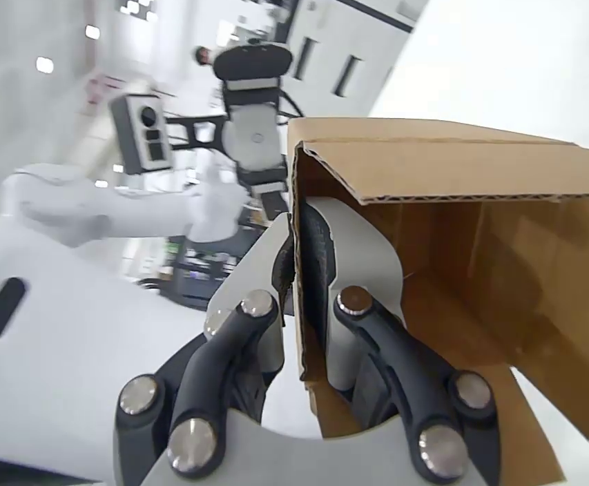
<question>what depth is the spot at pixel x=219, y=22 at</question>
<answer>5.421 m</answer>
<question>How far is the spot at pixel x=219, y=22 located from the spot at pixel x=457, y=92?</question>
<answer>6.279 m</answer>
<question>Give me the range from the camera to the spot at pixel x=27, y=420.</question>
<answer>0.306 m</answer>
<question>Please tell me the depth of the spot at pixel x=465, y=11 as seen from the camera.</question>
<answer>0.454 m</answer>
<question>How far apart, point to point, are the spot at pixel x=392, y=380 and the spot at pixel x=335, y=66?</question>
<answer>0.983 m</answer>
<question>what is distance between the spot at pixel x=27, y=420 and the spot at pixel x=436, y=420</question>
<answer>0.378 m</answer>
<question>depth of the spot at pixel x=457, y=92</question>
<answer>0.443 m</answer>
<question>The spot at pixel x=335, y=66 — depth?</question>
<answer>0.896 m</answer>
